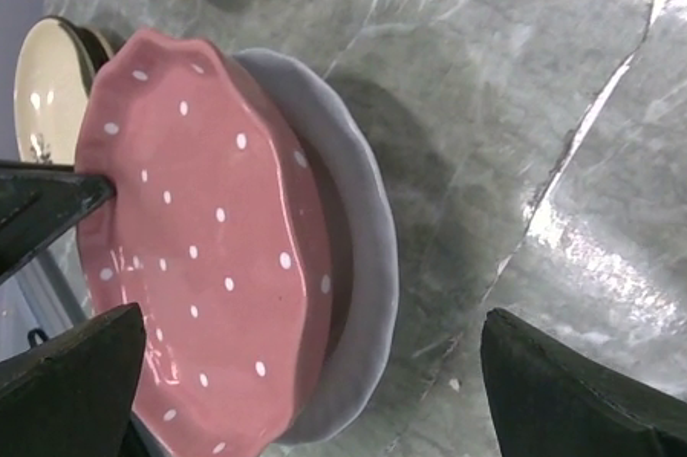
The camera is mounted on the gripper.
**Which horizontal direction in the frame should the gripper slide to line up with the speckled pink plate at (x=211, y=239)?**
Left

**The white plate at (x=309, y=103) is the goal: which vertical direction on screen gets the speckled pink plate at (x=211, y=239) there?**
Up

